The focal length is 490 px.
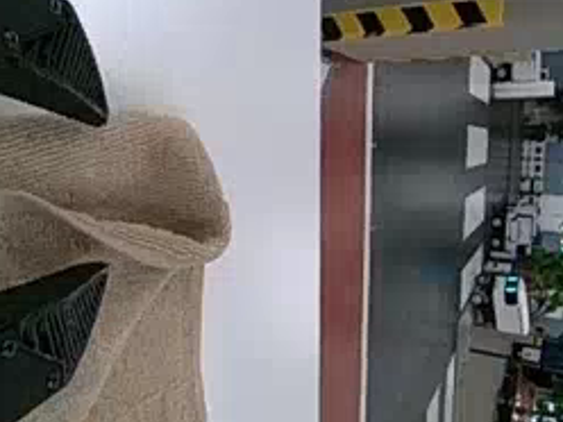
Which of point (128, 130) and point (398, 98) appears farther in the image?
point (398, 98)

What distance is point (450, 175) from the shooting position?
17.466 ft

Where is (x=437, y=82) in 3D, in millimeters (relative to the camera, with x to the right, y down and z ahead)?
(1451, -1200, 4538)

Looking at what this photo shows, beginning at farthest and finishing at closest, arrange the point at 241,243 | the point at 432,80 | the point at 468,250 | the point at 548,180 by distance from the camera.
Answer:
the point at 548,180 > the point at 468,250 > the point at 432,80 > the point at 241,243

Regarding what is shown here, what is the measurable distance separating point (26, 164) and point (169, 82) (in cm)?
10.0

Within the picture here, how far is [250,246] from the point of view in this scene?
362mm

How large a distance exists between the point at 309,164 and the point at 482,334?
6710 millimetres

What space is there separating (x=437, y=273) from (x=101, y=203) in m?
5.074

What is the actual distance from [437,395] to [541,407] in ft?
20.665

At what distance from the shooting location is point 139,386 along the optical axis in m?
0.264

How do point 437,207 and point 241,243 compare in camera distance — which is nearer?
point 241,243

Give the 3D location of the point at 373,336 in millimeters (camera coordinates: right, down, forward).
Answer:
(629, 859, 3394)

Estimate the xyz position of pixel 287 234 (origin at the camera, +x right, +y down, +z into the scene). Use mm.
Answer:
(5, 19, 408)

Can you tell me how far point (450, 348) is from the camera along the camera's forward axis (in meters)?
5.876

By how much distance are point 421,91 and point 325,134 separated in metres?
1.930

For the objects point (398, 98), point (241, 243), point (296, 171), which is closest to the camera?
point (241, 243)

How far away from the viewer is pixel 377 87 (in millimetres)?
3128

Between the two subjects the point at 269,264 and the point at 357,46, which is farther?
the point at 357,46

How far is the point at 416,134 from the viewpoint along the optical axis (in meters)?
4.007

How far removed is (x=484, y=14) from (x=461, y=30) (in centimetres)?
13.0

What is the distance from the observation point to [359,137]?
2.909 m

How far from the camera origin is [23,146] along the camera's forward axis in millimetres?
200

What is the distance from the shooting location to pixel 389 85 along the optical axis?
10.957 ft
